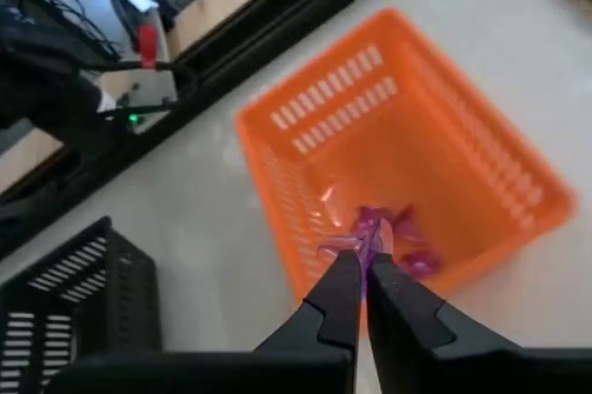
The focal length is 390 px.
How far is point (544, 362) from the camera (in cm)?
3.6
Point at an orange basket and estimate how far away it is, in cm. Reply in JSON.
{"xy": [376, 133], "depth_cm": 25.4}
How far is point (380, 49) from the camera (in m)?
0.228
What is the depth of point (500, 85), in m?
0.232
